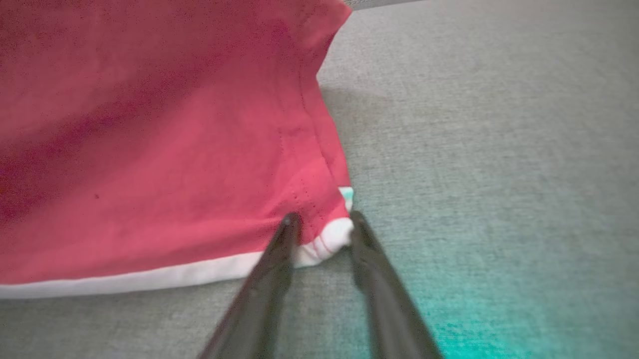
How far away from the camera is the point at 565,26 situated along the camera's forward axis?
0.518 feet

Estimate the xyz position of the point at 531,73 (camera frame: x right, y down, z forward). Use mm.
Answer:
(119, -71, 133)

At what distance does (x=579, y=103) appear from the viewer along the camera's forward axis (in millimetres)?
117

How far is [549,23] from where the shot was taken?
0.162 meters

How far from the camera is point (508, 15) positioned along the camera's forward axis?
175mm

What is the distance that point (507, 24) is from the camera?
0.166 m

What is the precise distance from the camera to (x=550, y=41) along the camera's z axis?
0.148m

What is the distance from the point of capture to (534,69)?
0.442ft

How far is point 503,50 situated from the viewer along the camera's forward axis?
0.487 ft

